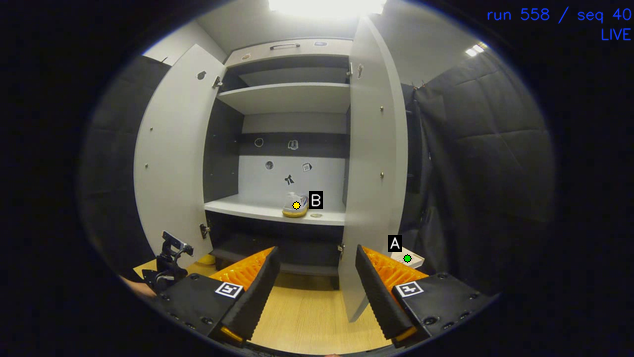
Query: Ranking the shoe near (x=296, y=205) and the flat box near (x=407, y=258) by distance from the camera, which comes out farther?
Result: flat box
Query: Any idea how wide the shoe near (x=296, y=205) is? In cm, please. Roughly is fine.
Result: 7
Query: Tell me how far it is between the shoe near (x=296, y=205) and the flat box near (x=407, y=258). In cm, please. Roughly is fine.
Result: 57
